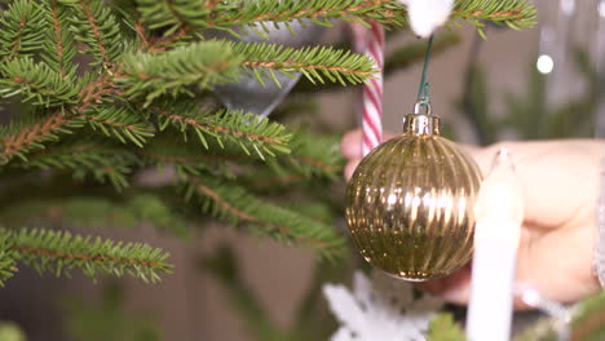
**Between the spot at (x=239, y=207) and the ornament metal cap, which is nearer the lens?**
ornament metal cap

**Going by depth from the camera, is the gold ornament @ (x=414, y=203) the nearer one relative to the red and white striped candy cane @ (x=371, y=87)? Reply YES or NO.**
YES

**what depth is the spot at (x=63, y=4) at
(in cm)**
34.2

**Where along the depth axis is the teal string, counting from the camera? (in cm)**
38.5

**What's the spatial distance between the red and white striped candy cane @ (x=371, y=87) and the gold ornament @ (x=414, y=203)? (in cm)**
8.6

